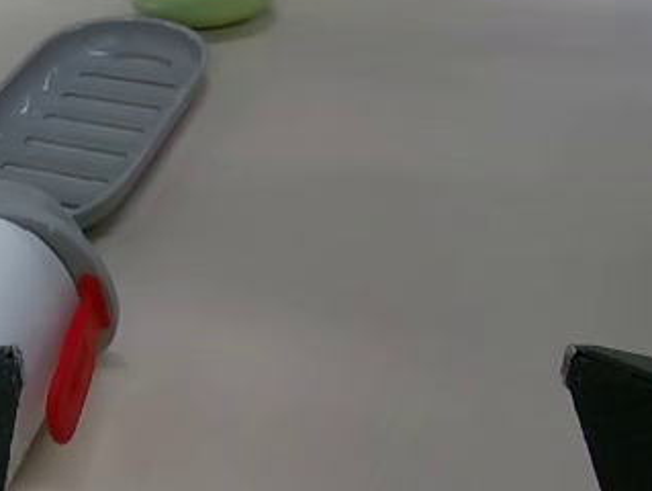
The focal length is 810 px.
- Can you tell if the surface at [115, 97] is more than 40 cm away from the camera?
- no
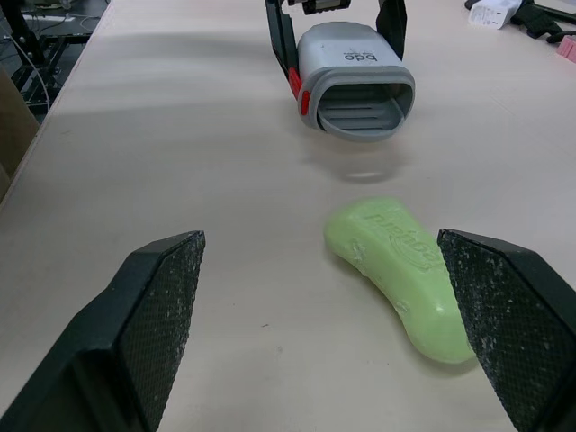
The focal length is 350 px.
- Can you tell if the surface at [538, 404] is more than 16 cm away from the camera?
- no
